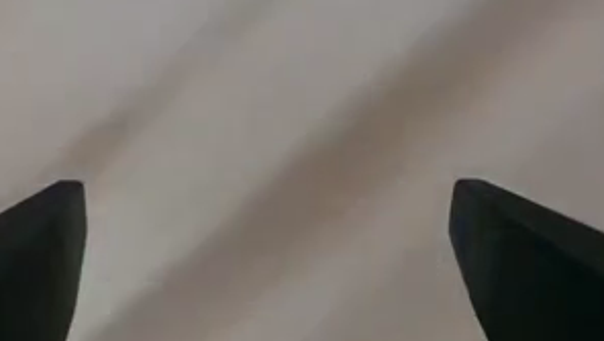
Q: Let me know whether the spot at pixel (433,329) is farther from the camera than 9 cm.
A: Yes.
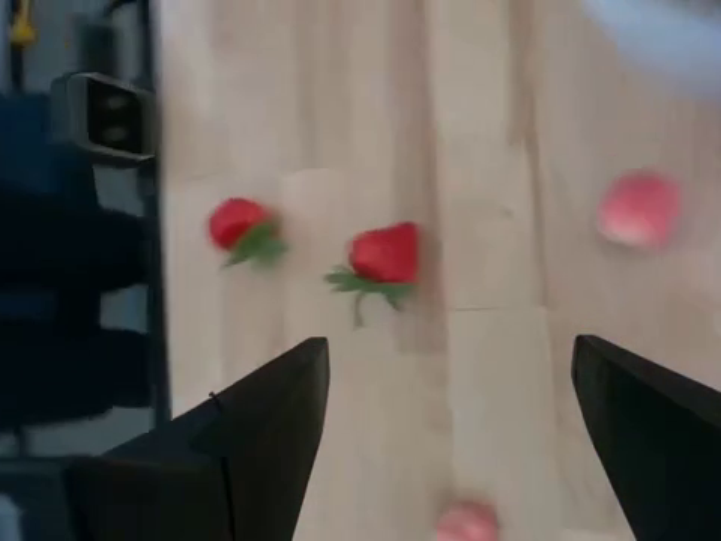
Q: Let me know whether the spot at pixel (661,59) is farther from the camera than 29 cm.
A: No.
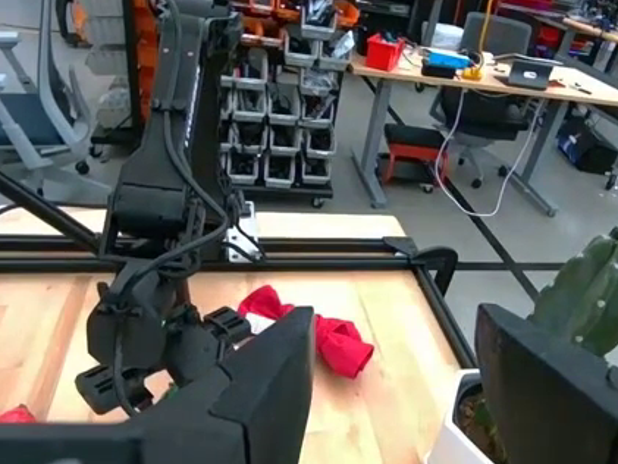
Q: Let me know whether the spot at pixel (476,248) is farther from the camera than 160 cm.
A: Yes.
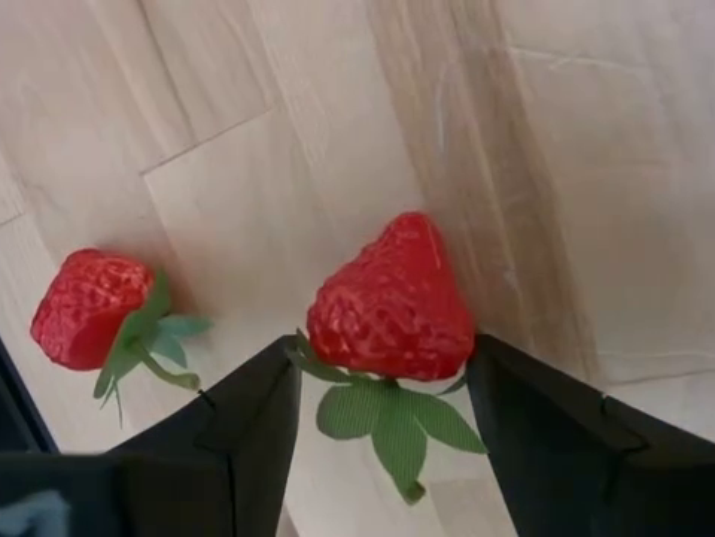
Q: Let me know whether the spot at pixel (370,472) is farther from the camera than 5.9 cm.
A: Yes.
